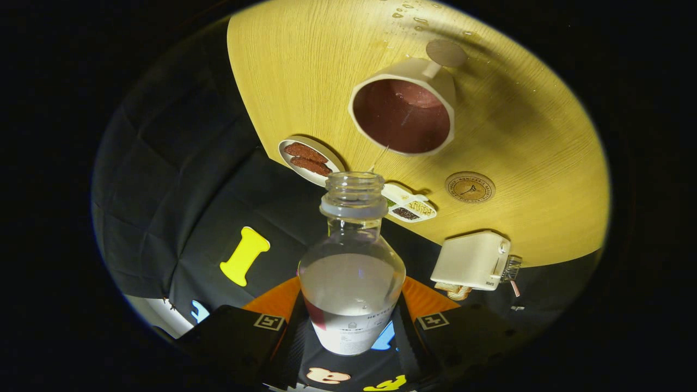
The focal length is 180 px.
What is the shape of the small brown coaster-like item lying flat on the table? Round
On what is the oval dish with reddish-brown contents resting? The wooden table
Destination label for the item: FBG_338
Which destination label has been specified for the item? The specified destination label is FBG_338.
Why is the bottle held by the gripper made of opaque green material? The bottle held by the gripper is not opaque green but clear and transparent.
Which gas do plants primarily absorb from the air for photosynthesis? Carbon dioxide
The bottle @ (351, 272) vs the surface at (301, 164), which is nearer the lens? The bottle @ (351, 272).
